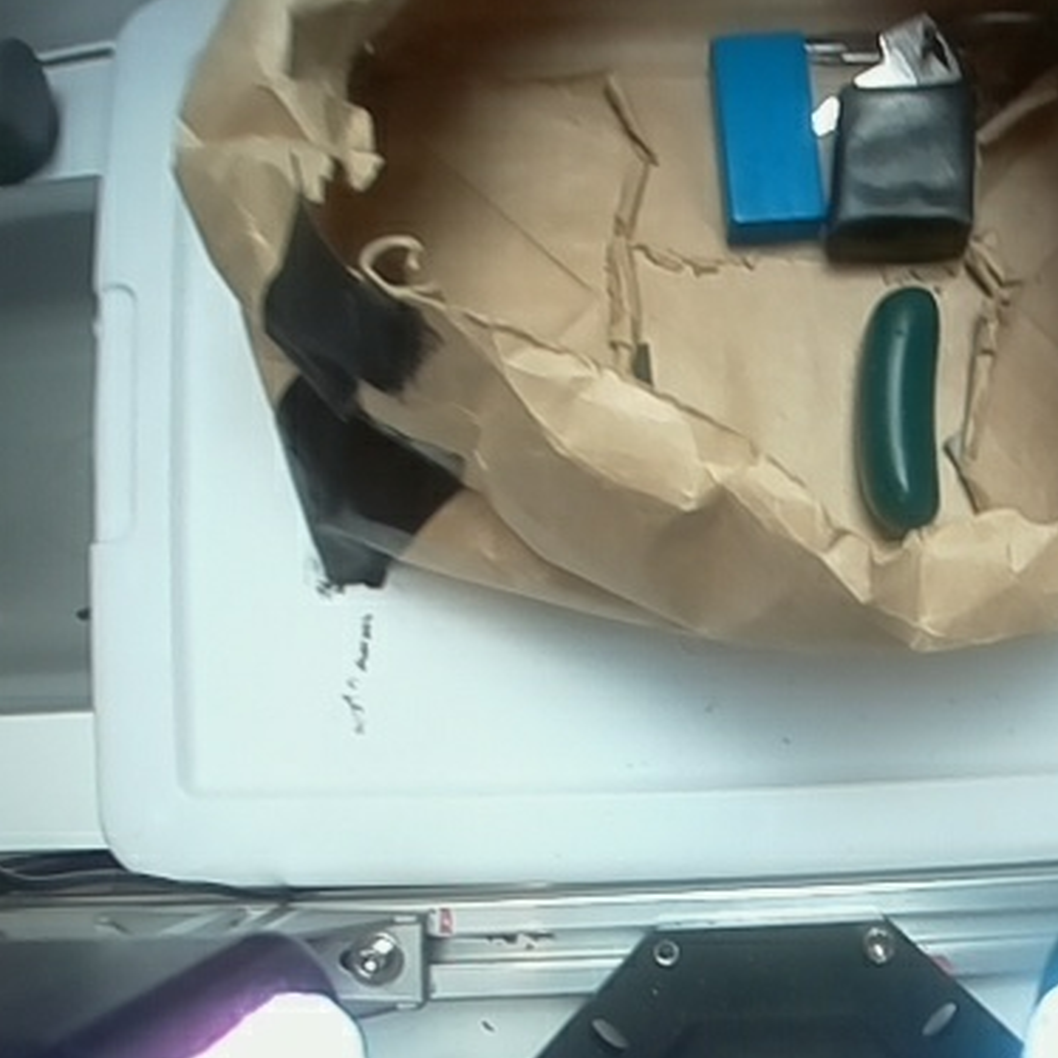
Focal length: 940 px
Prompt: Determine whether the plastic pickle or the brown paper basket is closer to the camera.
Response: the brown paper basket

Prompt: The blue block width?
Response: approx. 3.0 cm

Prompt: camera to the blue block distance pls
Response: approx. 28.1 cm

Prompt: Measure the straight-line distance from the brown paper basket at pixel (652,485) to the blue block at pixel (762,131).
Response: approx. 16.1 cm

